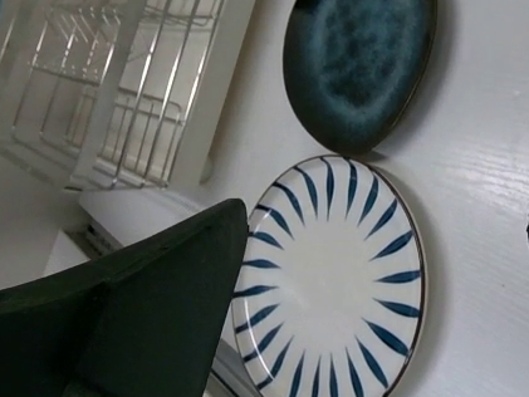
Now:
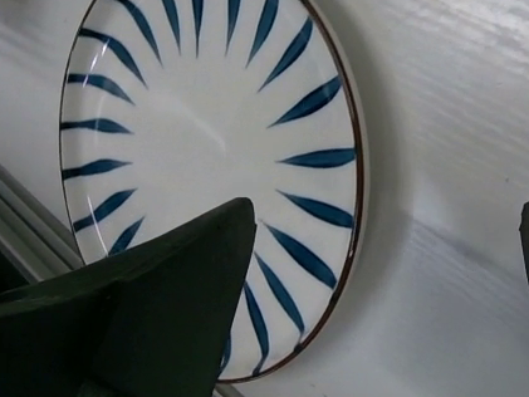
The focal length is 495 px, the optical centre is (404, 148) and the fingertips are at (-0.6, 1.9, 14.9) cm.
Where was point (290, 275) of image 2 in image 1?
[379, 352]
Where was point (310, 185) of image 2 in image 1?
[393, 293]
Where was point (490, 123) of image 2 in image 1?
[493, 254]
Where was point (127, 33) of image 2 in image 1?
[284, 207]
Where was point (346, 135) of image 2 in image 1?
[415, 262]
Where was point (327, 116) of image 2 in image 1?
[405, 252]
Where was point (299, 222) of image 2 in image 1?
[386, 317]
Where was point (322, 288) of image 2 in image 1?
[399, 357]
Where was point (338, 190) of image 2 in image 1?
[410, 295]
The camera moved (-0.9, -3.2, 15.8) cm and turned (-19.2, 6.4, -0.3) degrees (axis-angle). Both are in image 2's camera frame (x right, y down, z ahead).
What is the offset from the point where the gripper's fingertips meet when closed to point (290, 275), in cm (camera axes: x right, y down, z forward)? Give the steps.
Match in image 1: (379, 352)
Lens distortion: small
With the camera's turn undone = (379, 352) rotated by (19.2, -6.4, 0.3) degrees = (326, 176)
Parallax in y = 176 − 275 = -99 px
Pixels from centre = 176 − 148 = 28 px
Depth = (focal length × move down − pixels from centre × move ahead) ÷ parallax = (495 × (-3.2) − 28 × 15.8) ÷ (-99) = (-1584 − 442.4) ÷ (-99) = -2026.4 ÷ (-99) = 20.5 cm
Right of the camera = (x − centre x) × depth ÷ focal length = (290 − 404) × 20.5 ÷ 495 = -4.7 cm
Down from the camera = (y − centre y) × depth ÷ focal length = (275 − 148) × 20.5 ÷ 495 = 5.3 cm
Offset = (right, down, depth) − fingertips = (-4.7, 5.3, 20.5) − (-0.6, 1.9, 14.9) = (-4.1, 3.4, 5.6) cm
Between the fingers? no
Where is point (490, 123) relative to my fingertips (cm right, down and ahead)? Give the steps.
Match in image 1: (493, 254)
Lens distortion: small
With the camera's turn undone = (493, 254) rotated by (19.2, -6.4, 0.3) degrees = (435, 86)
Parallax in x = 435 − 490 = -55 px
Pixels from centre = 435 − 404 = 31 px
Depth = (focal length × move right − pixels from centre × move ahead) ÷ parallax = (495 × (-0.9) − 31 × 15.8) ÷ (-55) = (-445.5 − 489.8) ÷ (-55) = -935.3 ÷ (-55) = 17.0 cm
Right of the camera = (x − centre x) × depth ÷ focal length = (490 − 404) × 17.0 ÷ 495 = 3.0 cm
Down from the camera = (y − centre y) × depth ÷ focal length = (123 − 148) × 17.0 ÷ 495 = -0.9 cm
Offset = (right, down, depth) − fingertips = (3.0, -0.9, 17.0) − (-0.6, 1.9, 14.9) = (3.6, -2.8, 2.1) cm
Between the fingers? no
